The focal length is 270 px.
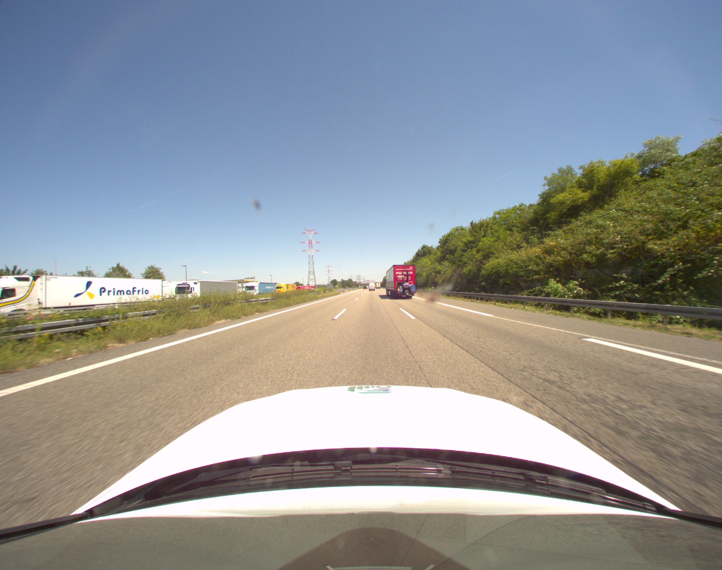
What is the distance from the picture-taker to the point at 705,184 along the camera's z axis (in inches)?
463

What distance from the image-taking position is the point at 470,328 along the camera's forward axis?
9.30m

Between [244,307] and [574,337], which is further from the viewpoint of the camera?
[244,307]

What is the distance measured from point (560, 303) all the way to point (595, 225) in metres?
6.05

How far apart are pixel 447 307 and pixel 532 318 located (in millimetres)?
6557

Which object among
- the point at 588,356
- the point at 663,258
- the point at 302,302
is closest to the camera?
the point at 588,356

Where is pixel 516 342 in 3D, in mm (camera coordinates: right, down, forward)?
(3936, 1519, 7075)

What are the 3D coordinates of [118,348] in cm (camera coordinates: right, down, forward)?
(-646, 169, 704)

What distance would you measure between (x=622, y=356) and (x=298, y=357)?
6678 mm

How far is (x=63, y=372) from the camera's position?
5109 mm

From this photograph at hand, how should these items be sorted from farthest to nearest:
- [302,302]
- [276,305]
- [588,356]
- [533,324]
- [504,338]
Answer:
[302,302] > [276,305] > [533,324] > [504,338] > [588,356]

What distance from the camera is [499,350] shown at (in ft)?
20.2

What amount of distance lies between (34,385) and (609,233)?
21.8 metres

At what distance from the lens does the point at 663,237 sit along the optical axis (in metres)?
11.5

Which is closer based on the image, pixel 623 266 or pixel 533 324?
pixel 533 324

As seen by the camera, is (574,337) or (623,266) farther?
(623,266)

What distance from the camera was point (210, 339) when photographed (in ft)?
26.6

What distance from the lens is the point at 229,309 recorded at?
46.1 feet

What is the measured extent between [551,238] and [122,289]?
44.1 metres

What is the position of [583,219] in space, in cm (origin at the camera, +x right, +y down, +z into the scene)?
(1531, -446, 1904)

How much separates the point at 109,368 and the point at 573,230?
1037 inches

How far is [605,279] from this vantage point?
47.2ft

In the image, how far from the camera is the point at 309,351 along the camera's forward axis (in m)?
6.27
